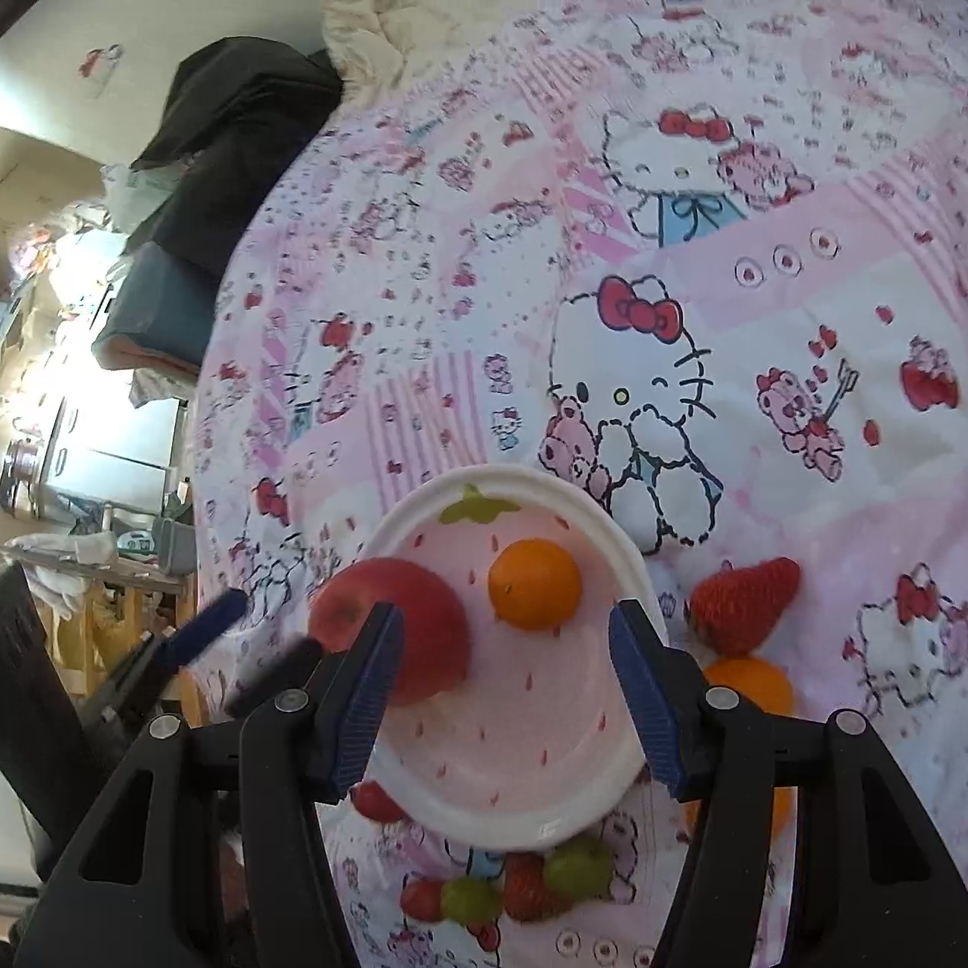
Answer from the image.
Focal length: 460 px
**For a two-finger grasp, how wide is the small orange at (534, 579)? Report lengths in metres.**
0.042 m.

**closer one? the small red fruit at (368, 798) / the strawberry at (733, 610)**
The strawberry.

